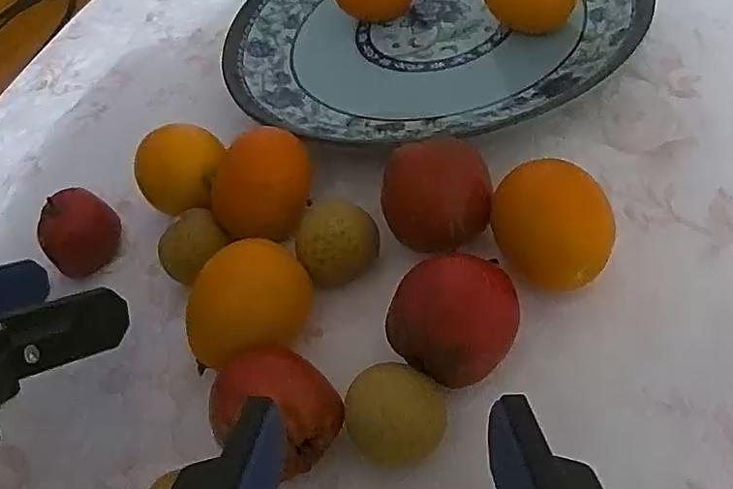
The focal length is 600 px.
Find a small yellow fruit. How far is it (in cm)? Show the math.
Location: (175, 156)
Edge pixels: (162, 211), (189, 124)
Span in pixels = √((189 − 162)² + (211 − 124)²) = 91 px
True span ≈ 3.1 cm
Distance from the camera = focal length × true span / span in pixels = 600 × 3.1 / 91 = 20.4 cm
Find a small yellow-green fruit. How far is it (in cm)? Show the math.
Location: (396, 410)
Edge pixels: (396, 363), (396, 466)
Span in pixels = 466 − 363 = 103 px
True span ≈ 2.4 cm
Distance from the camera = focal length × true span / span in pixels = 600 × 2.4 / 103 = 14.0 cm
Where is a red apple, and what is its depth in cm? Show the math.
Location: (455, 313)
Edge pixels: (421, 371), (488, 261)
Span in pixels = √((488 − 421)² + (371 − 261)²) = 129 px
True span ≈ 3.0 cm
Distance from the camera = focal length × true span / span in pixels = 600 × 3.0 / 129 = 14.0 cm
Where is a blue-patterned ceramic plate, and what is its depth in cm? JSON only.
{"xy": [444, 69], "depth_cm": 21.3}
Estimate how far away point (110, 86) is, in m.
0.282
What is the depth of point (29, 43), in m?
0.382
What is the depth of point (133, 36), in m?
0.309
